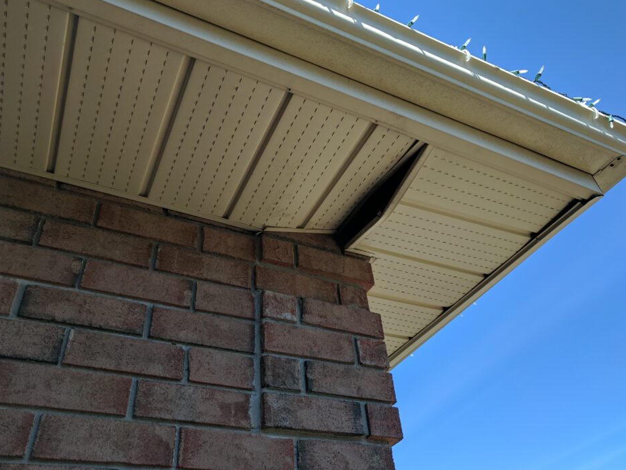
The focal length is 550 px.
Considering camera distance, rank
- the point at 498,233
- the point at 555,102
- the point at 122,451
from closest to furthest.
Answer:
1. the point at 122,451
2. the point at 555,102
3. the point at 498,233

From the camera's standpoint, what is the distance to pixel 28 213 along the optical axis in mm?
1415

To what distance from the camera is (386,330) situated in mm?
2321

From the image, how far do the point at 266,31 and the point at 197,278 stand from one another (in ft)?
2.23

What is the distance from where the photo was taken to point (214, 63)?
126cm

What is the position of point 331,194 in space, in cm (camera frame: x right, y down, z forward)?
(6, -12, 167)

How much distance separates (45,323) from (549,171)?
1378 millimetres

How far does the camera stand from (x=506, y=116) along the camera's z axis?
1450 millimetres

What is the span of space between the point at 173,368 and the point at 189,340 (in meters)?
0.09

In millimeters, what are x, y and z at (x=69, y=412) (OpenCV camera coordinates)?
(-515, 374, 1162)

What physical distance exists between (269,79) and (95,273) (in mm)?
652

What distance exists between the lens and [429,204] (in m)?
1.69

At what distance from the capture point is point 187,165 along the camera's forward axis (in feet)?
4.94

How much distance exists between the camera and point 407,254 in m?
1.90

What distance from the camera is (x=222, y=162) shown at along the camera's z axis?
1505 millimetres

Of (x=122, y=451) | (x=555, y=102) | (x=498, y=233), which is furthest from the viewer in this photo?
(x=498, y=233)

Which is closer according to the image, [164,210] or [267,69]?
[267,69]

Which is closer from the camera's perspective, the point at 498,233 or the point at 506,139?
the point at 506,139

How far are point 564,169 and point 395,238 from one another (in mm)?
547

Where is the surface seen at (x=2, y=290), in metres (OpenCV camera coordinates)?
(-0.71, 0.13, 1.26)

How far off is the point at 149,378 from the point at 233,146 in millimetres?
624

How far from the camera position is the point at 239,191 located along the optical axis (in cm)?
160

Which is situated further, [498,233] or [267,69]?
[498,233]
